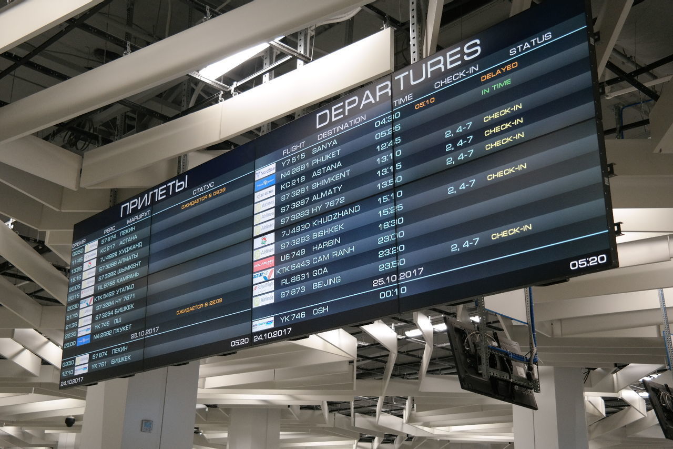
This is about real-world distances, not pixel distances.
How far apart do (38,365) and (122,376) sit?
11.8 m

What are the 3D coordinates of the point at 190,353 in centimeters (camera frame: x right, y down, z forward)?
(-123, 109, 655)

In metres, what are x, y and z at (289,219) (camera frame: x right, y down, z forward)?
(-0.37, -0.04, 6.11)

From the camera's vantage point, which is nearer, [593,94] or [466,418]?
[593,94]

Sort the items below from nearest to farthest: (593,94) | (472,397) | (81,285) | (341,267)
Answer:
(593,94), (341,267), (81,285), (472,397)

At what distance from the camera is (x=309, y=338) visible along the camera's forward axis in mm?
13906

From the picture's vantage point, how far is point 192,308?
22.0 feet

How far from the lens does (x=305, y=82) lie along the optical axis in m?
6.62

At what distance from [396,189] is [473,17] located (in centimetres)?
378

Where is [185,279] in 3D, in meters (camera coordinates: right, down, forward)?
(-1.33, 0.48, 6.87)

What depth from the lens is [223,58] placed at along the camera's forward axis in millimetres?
6242

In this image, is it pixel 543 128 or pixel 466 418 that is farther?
pixel 466 418

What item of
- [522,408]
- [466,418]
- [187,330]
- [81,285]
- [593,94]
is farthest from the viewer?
[466,418]

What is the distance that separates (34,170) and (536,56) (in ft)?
18.7

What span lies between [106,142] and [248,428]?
13274 mm

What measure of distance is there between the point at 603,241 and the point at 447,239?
107 centimetres

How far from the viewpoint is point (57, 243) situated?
10227 mm

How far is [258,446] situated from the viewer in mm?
22094

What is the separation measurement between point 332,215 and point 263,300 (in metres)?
0.92

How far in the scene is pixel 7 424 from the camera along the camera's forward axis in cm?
2577

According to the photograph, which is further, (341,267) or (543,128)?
(341,267)

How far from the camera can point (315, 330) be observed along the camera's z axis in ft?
18.1

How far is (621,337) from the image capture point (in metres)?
13.5
